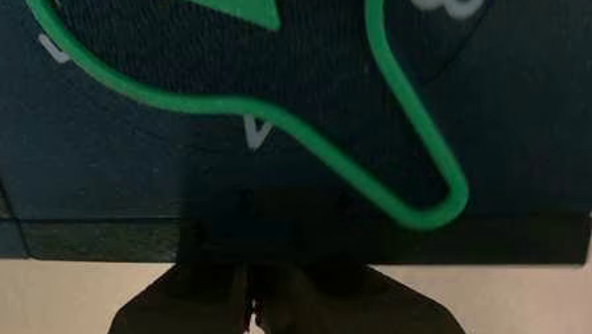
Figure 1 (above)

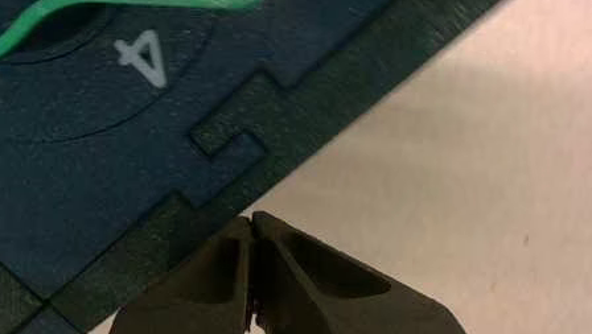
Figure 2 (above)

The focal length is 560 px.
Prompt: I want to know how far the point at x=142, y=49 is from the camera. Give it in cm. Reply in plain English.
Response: Close to 9.0 cm.

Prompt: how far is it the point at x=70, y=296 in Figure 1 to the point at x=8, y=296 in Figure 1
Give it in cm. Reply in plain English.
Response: It comes to 3.1 cm.

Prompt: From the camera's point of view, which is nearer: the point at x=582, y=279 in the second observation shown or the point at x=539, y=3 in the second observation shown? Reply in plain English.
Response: The point at x=539, y=3 in the second observation shown is closer.

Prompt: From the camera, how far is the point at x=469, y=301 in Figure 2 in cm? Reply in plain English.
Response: The depth is 20.6 cm.

